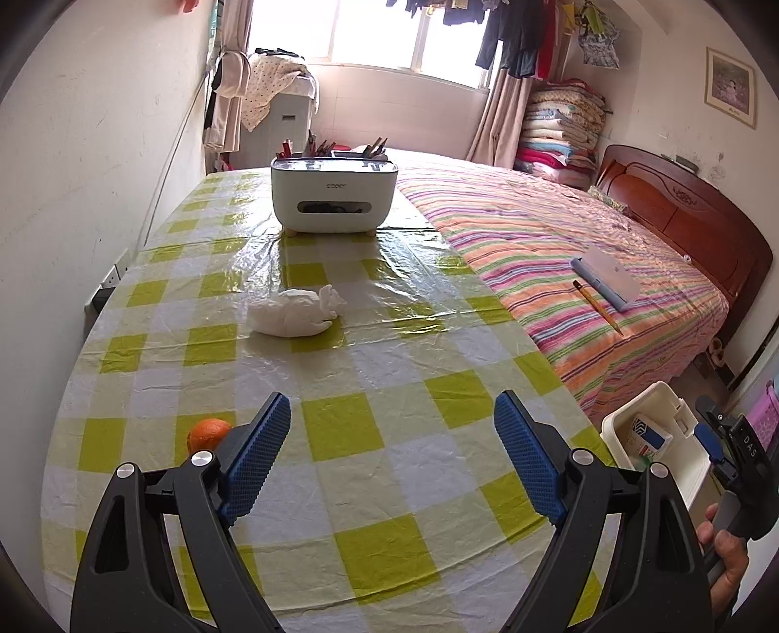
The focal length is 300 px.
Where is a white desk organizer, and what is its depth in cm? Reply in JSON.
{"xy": [334, 194], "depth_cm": 40.9}
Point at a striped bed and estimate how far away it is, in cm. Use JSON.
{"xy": [559, 253], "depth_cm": 56.6}
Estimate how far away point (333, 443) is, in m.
0.21
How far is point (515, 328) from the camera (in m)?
0.36
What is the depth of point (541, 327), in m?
0.38
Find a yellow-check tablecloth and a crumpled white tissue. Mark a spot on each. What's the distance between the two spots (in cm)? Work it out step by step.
Yellow-check tablecloth: at (389, 369), depth ≈ 27.8 cm
Crumpled white tissue: at (291, 317), depth ≈ 27.8 cm
Offset in the image plane ≈ 10.6 cm
Depth offset = 27.8 − 27.8 = 0.0 cm
Total distance = √(offset in the image plane² + depth offset²) = √(10.6² + 0.0²) = 10.6 cm
